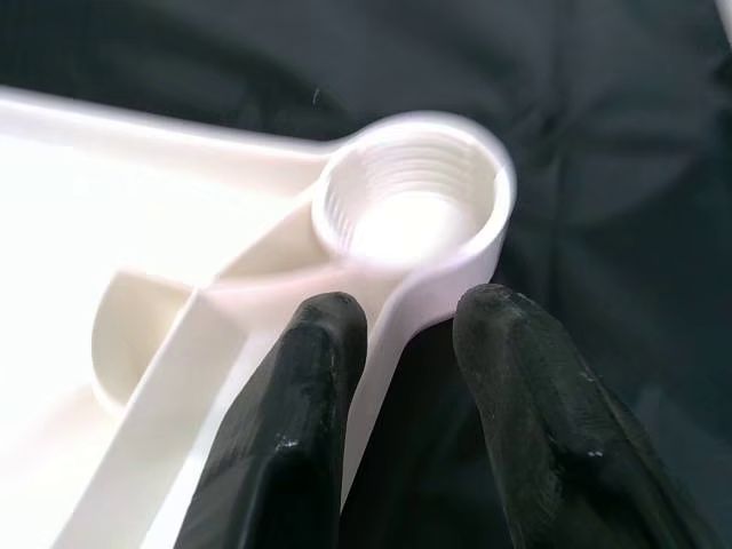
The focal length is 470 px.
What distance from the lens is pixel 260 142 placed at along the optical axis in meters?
0.164

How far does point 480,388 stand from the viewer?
8.1 centimetres

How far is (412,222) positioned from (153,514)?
0.358 ft

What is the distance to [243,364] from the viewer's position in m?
0.137

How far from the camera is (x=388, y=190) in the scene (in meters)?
0.152

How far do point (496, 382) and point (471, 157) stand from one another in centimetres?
8.3

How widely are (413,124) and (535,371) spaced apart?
9.2cm

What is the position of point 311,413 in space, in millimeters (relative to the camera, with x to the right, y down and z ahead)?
(-8, 19, 62)

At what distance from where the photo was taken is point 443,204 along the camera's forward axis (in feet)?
0.488

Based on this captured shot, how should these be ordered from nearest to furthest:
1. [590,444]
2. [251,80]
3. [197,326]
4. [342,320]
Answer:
[590,444] < [342,320] < [197,326] < [251,80]

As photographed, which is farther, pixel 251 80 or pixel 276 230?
pixel 251 80

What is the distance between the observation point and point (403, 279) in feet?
0.373

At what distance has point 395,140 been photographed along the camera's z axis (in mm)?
141

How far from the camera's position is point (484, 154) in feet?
0.442

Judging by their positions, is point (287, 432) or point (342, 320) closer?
point (287, 432)

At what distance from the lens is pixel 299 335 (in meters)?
0.074

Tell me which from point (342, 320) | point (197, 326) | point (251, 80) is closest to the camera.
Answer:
point (342, 320)

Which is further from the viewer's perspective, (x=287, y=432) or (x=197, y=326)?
(x=197, y=326)

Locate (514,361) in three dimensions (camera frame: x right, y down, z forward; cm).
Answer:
(2.2, 1.3, 7.1)

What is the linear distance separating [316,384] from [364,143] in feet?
0.302

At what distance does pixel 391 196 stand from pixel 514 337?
87mm

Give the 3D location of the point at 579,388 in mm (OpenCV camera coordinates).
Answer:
(28, 15, 63)
